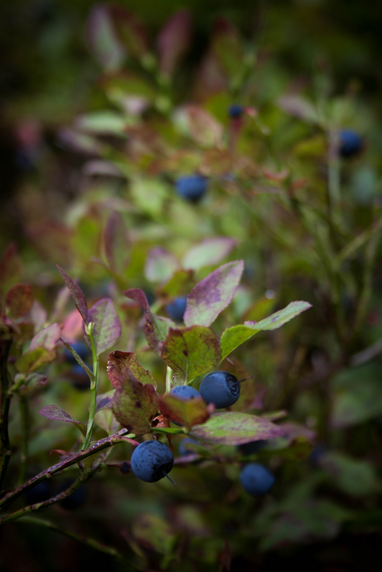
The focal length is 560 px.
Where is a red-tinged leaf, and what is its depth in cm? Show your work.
Pixel: (235, 429)
Edges: (191, 431), (281, 428)
Size in the image = √((281 - 191)² + (431 - 428)²) = 90 px
Actual size ≈ 1.5 cm
Distance from the camera = focal length · actual size / size in the image = 560 · 1.5 / 90 = 9.3 cm
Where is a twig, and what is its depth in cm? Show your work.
Pixel: (75, 537)
Edges: (24, 516), (125, 560)
Size in the image = √((125 - 24)² + (560 - 516)²) = 110 px
Actual size ≈ 2.3 cm
Distance from the camera = focal length · actual size / size in the image = 560 · 2.3 / 110 = 11.7 cm
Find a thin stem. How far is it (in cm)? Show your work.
Pixel: (92, 387)
Edges: (87, 448), (93, 324)
Size in the image = √((93 - 87)² + (448 - 324)²) = 124 px
Actual size ≈ 2.2 cm
Distance from the camera = focal length · actual size / size in the image = 560 · 2.2 / 124 = 9.9 cm
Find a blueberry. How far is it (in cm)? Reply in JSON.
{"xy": [152, 461], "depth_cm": 9.7}
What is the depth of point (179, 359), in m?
0.101
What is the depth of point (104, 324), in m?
0.111
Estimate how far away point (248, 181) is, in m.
0.164
